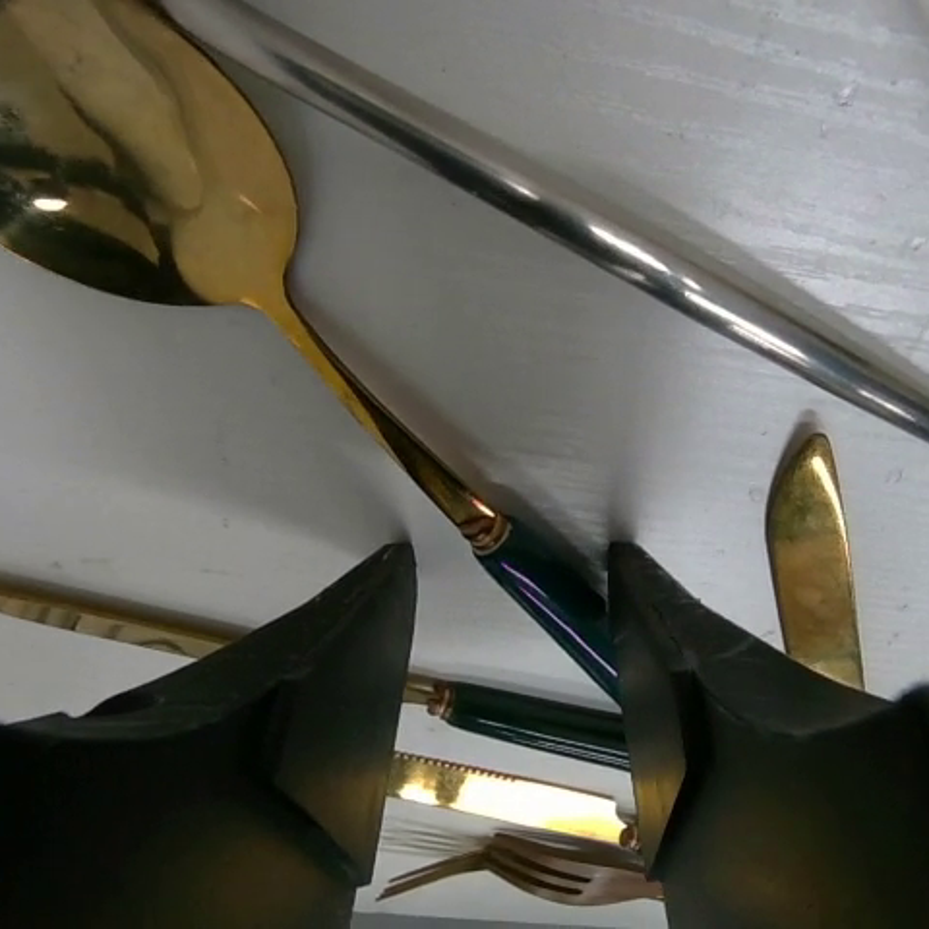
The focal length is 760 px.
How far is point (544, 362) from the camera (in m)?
0.118
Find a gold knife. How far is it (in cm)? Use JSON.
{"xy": [808, 533], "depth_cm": 14.0}
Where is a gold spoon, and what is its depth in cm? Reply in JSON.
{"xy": [76, 130], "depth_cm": 8.7}
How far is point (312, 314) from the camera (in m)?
0.112
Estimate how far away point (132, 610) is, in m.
0.164
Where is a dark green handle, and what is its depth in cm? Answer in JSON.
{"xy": [540, 724], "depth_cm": 18.9}
